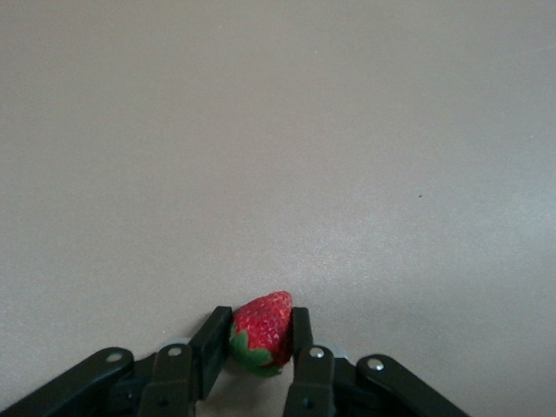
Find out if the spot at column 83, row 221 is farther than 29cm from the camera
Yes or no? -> No
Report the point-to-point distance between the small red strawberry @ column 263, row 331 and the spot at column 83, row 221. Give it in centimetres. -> 9.9cm
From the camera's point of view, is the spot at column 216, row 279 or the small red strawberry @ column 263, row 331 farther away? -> The spot at column 216, row 279
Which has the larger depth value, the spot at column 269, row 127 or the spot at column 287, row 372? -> The spot at column 269, row 127
